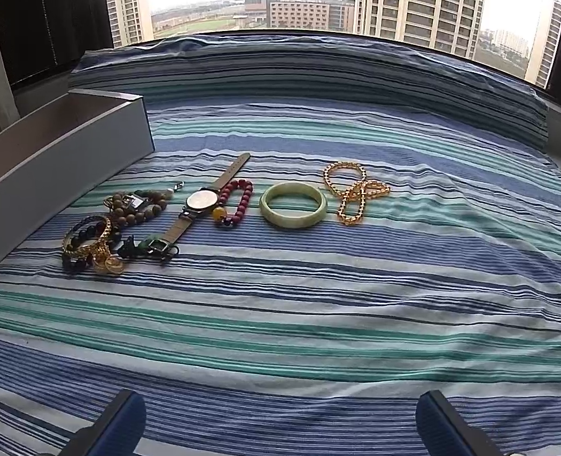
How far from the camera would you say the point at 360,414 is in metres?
0.201

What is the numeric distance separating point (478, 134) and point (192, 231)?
1.992ft

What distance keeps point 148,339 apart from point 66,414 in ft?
0.322

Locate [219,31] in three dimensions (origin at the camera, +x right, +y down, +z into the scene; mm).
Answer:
(-154, -524, 739)

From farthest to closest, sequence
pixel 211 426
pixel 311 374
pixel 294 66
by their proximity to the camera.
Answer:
pixel 294 66 > pixel 311 374 > pixel 211 426

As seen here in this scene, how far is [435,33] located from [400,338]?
2.643ft

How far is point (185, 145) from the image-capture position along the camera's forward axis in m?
0.502

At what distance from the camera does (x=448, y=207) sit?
1.257ft

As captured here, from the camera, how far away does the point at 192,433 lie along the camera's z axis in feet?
0.619

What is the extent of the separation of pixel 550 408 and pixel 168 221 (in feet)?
1.434

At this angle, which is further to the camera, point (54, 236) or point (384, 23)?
point (384, 23)

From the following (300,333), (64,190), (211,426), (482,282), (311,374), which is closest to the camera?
(211,426)

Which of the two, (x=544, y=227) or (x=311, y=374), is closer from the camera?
(x=311, y=374)

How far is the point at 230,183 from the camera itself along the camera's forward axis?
0.405m

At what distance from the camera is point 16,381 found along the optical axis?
0.665 feet

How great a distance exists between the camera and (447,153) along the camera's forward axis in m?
0.497

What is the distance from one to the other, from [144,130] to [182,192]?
15.0 centimetres

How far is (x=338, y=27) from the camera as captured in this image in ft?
2.347

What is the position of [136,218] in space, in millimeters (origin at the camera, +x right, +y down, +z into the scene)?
(-167, -16, 359)

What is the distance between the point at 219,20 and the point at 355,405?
0.879 metres

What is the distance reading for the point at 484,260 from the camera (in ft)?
1.030

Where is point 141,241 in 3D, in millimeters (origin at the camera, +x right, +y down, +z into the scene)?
(-146, 10, 326)

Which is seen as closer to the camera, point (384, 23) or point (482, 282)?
point (482, 282)
